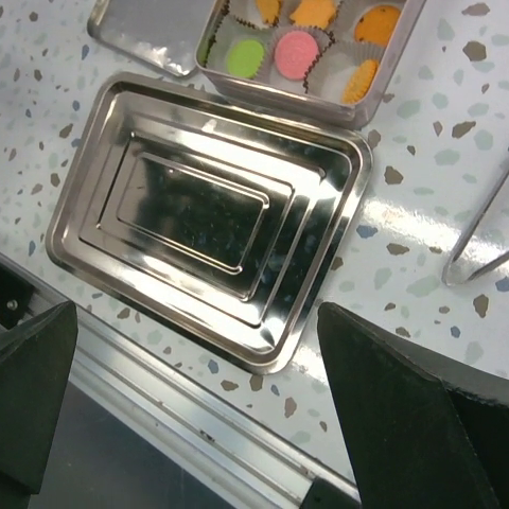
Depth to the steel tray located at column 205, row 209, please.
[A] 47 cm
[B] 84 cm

A

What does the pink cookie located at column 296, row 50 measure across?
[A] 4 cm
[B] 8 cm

A

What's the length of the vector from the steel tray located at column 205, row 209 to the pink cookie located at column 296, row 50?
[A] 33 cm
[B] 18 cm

B

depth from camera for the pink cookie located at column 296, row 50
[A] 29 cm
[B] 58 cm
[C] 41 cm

C

